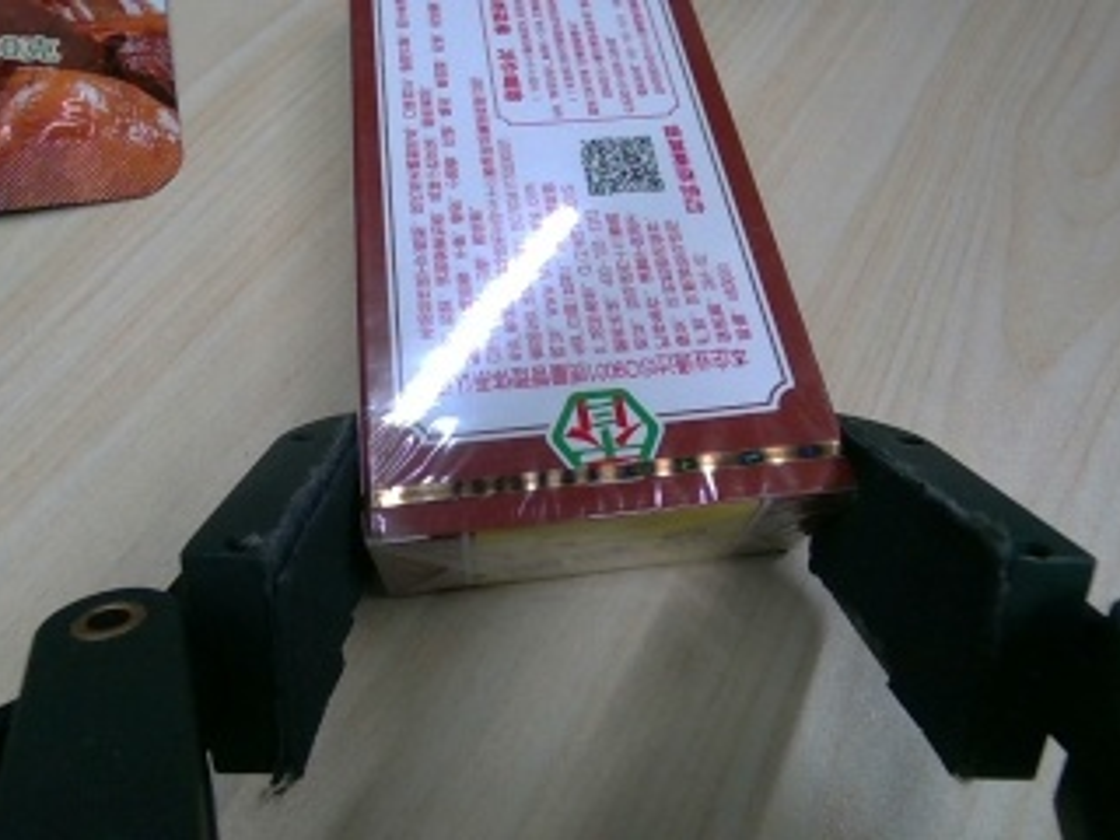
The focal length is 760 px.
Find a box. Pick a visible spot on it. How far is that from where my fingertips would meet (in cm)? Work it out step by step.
Where the fingertips would meet: at (593, 470), depth ≈ 11.4 cm
Box: at (596, 421), depth ≈ 9.5 cm
Ahead = object depth - fingertip depth = 9.5 - 11.4 = -1.9 cm
Right of the fingertips ≈ -0.1 cm
Down from the fingertips ≈ -0.7 cm
Straight-line distance = √(ahead² + right² + down²) = √((-1.9)² + (-0.1)² + (-0.7)²) = 2.0 cm
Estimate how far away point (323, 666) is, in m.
0.076
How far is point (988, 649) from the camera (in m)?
0.067
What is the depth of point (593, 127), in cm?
11.6
